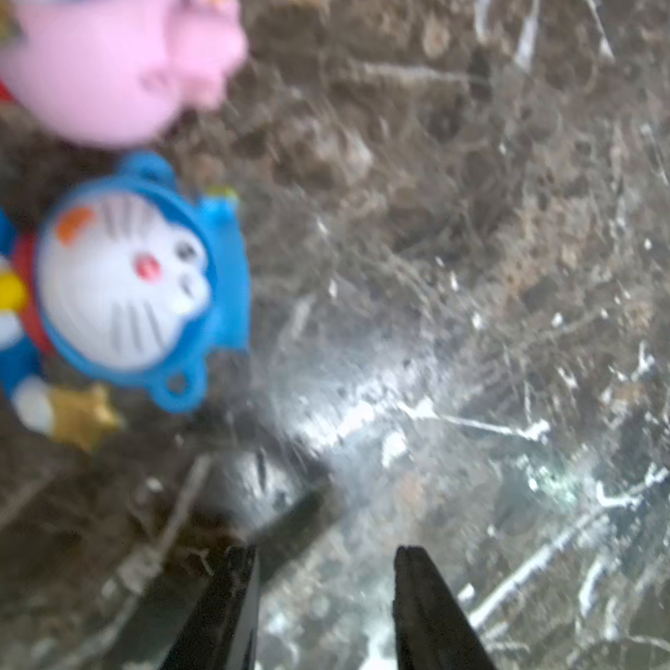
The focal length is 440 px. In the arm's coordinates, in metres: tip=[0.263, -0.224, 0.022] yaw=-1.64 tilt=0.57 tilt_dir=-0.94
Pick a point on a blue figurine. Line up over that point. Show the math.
Blue figurine: at (124, 284)
Going straight down, the gripper lands at: (303, 536)
Error right in the picture: about -0.037 m
Error up in the picture: about 0.060 m
Picture right, in the arm's axes = (cos(yaw), sin(yaw)) = (cos(-1.64), sin(-1.64)) = (-0.069, -0.998)
Picture up, in the arm's axes = (-sin(yaw), cos(yaw)) = (0.998, -0.069)
Move = error right * picture right + error up * picture up = -0.037 * (-0.069, -0.998) + 0.060 * (0.998, -0.069) = (0.062, 0.033) m
Goal = tip + move = (0.263, -0.224) + (0.062, 0.033) = (0.325, -0.191) m
Distance to move = sqrt(0.062^2 + 0.033^2) = 0.070 m
Already lined up (within 0.02 m)? 0.070 >= 0.02, so no
